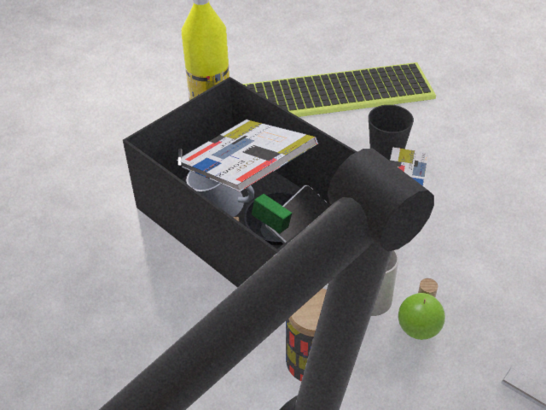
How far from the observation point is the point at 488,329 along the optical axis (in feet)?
3.996

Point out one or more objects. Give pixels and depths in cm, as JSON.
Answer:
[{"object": "block", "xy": [271, 213], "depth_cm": 122.2}, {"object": "keyboard", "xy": [347, 90], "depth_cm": 165.4}]

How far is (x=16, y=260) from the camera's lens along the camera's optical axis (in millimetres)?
1338

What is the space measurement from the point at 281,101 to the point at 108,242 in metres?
0.510

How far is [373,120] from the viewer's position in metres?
1.471

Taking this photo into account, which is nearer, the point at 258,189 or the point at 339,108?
the point at 258,189

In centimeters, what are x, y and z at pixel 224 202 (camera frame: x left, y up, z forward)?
(8.4, 0.5, 130.1)

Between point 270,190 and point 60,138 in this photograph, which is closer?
point 270,190

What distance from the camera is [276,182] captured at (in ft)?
4.814

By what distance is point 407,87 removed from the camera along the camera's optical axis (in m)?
1.657

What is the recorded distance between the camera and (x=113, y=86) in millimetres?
1704

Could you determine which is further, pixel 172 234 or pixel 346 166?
pixel 172 234

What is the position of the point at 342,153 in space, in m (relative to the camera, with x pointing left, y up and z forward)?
(-0.122, 0.090, 1.301)

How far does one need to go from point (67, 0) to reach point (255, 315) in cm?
158.3

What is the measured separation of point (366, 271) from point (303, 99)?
99.0 centimetres

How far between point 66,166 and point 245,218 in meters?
0.419

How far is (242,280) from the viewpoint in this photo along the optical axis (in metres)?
1.256

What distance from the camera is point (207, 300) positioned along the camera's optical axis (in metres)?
1.268
